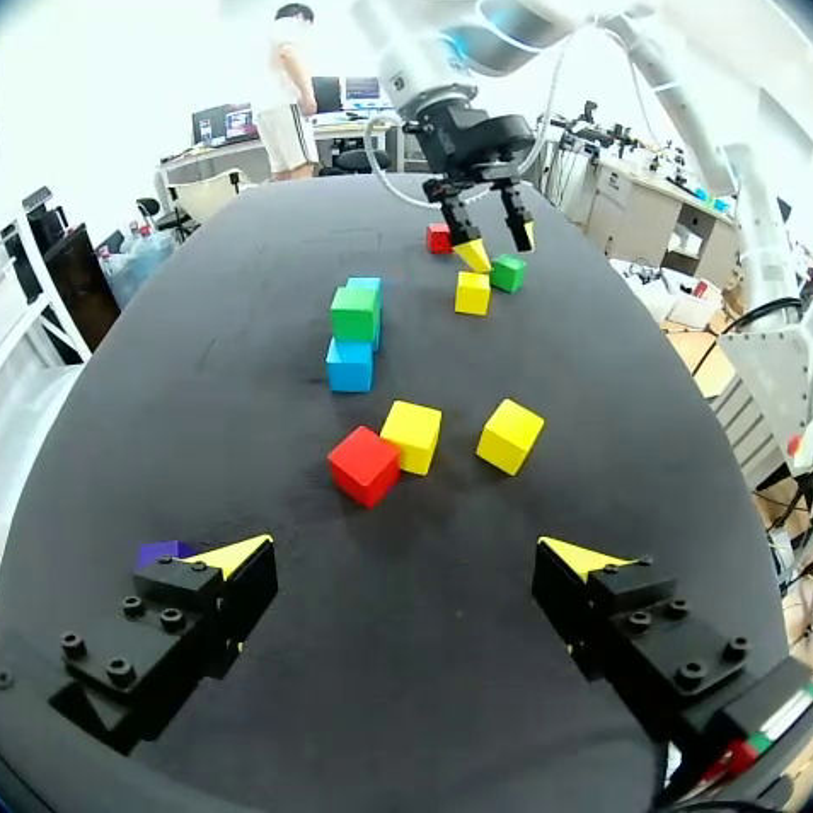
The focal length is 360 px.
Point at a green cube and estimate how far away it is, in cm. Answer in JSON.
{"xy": [355, 311], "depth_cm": 23.9}
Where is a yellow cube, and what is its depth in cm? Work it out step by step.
Pixel: (513, 428)
Opposite edges: (492, 464), (524, 408)
Size in pixels = sqrt((524 - 492)**2 + (464 - 408)**2) = 64 px
Physical size ~ 4.1 cm
Distance from the camera = focal length * physical size / size in pixels = 360 * 4.1 / 64 = 23.1 cm
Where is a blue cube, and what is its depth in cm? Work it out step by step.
Pixel: (350, 369)
Opposite edges: (349, 343), (349, 391)
Size in pixels = 391 - 343 = 48 px
Physical size ~ 3.5 cm
Distance from the camera = focal length * physical size / size in pixels = 360 * 3.5 / 48 = 26.2 cm
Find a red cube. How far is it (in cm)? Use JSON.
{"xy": [365, 471], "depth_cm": 19.3}
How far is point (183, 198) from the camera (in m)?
1.406
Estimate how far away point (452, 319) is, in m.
0.330
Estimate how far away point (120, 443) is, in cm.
22.9
